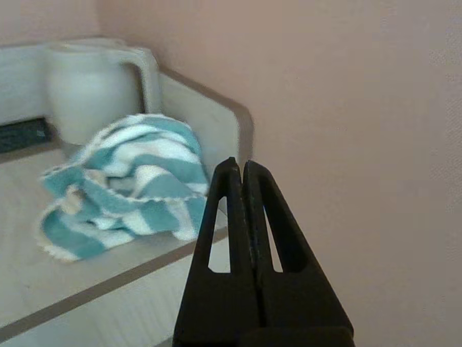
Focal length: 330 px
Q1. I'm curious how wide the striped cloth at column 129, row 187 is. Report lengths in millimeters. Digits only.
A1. 183

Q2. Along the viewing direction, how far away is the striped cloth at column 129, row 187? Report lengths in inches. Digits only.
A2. 15.5

